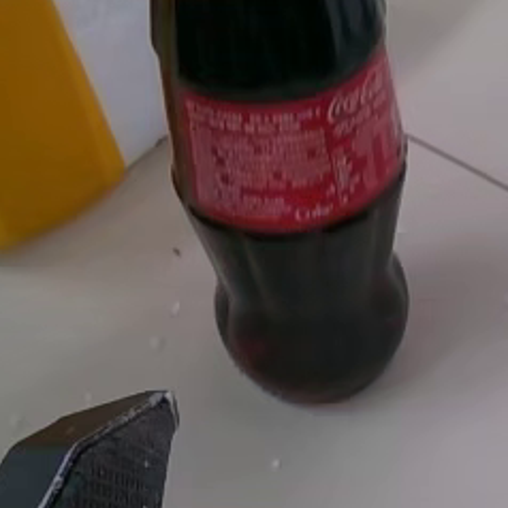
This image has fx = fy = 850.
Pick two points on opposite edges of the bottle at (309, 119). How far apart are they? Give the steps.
True size: about 4.9 cm
Edges: (174, 140), (396, 107)
Size in the image = sqrt((396 - 174)^2 + (140 - 107)^2) = 224 px
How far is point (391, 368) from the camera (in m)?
0.27
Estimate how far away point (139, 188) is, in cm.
31.2
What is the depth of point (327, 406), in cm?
25.8
